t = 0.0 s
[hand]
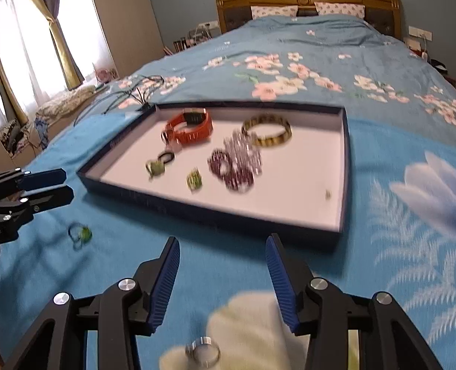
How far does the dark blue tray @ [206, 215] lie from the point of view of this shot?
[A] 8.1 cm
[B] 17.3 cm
B

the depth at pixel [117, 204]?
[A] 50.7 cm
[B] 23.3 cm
B

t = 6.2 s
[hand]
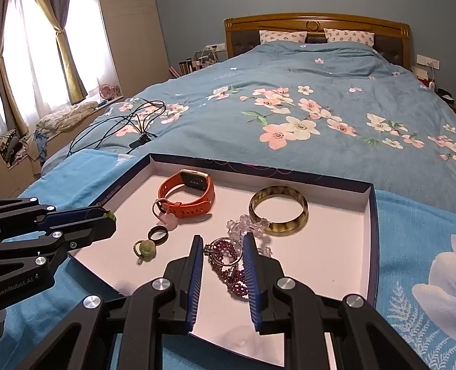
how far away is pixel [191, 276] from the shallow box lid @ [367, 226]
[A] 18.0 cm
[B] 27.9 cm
A

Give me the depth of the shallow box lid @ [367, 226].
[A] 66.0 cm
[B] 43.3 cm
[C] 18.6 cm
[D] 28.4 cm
C

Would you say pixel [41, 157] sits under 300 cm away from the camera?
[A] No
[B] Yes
B

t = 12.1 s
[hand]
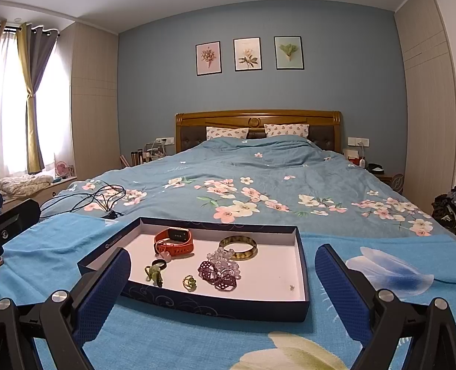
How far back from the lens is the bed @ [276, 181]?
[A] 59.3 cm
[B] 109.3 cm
B

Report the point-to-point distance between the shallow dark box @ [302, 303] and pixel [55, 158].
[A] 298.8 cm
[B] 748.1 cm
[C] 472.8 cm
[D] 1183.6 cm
A

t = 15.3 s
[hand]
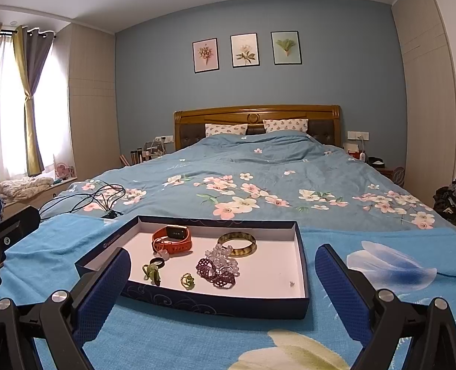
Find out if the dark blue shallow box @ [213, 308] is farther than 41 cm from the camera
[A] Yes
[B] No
B

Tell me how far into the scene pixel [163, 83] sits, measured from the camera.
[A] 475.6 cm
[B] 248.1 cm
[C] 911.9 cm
B

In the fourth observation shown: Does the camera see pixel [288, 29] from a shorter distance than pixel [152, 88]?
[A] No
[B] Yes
B

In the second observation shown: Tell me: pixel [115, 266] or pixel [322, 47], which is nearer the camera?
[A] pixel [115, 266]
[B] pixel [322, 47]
A

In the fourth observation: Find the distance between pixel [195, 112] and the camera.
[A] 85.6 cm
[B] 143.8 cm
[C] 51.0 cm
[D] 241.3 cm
D

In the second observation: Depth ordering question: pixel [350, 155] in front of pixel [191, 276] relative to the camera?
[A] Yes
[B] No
B

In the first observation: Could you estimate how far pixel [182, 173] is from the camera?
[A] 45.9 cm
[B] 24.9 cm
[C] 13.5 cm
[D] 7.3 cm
B

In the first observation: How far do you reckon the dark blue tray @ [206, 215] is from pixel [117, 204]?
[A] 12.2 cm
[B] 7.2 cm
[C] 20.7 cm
A

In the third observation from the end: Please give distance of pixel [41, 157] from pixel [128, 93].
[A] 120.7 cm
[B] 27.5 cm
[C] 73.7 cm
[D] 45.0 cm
A

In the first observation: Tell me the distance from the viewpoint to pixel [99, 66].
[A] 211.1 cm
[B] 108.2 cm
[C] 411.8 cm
A

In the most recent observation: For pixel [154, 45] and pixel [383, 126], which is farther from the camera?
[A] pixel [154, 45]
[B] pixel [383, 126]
A

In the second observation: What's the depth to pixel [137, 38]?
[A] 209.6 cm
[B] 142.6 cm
A

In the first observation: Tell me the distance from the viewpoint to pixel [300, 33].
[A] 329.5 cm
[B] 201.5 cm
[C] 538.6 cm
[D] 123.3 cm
D

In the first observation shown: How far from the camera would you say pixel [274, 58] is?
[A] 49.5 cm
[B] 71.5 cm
B

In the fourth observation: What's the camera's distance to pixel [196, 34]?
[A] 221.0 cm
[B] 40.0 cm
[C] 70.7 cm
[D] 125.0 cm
A

